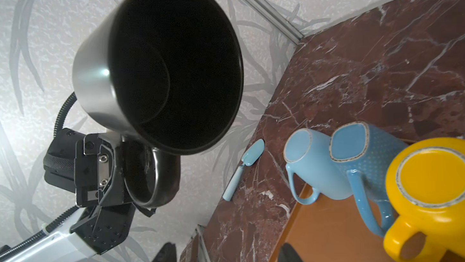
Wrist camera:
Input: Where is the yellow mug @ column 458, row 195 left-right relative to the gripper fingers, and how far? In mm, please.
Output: Probably 178 millimetres to the right.
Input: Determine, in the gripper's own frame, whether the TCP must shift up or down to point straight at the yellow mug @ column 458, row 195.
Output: Move down.
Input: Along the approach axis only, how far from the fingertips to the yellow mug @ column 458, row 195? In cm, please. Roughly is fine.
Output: 6 centimetres from the fingertips.
